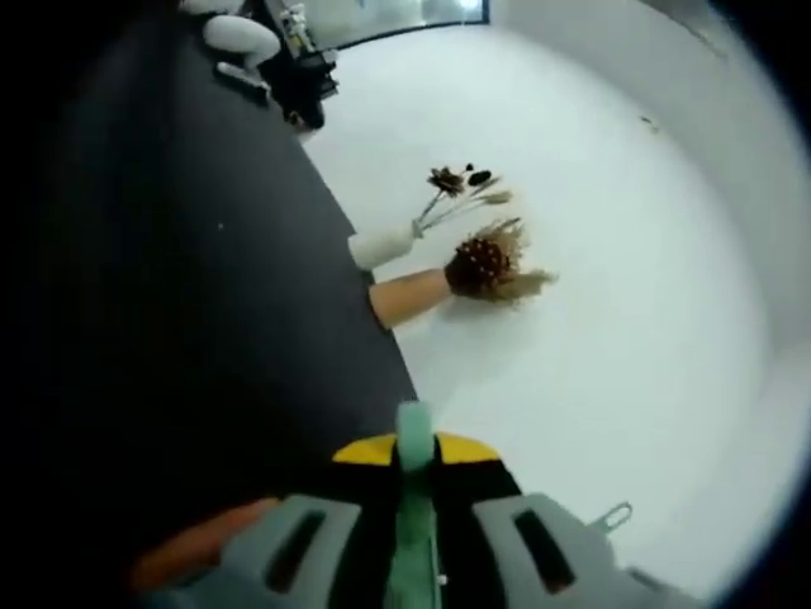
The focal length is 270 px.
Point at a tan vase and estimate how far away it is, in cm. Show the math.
Pixel: (398, 298)
Endpoints: (403, 277), (417, 315)
Span in the image = sqrt((417 - 403)^2 + (315 - 277)^2) = 40 px
Actual span ≈ 7.2 cm
Depth = focal length * actual span / span in the image = 270 * 7.2 / 40 = 48.6 cm
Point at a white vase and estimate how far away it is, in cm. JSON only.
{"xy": [375, 248], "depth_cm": 47.7}
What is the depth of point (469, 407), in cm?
53.5
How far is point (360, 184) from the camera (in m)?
0.75
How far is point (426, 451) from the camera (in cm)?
9.0
